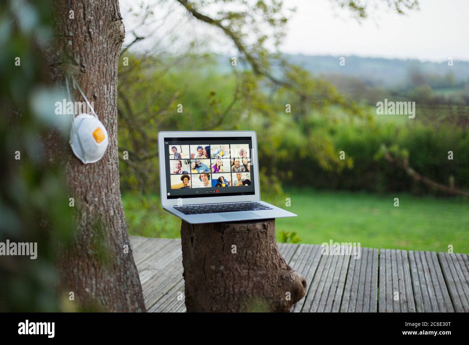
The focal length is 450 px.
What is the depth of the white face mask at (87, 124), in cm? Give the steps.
Edge pixels: (72, 75), (77, 158)
True size ≈ 33.8 cm
Size in pixels = sqrt((77 - 72)^2 + (158 - 75)^2) = 83 px
Distance = focal length * true size / size in pixels = 450 * 33.8 / 83 = 183.3 cm
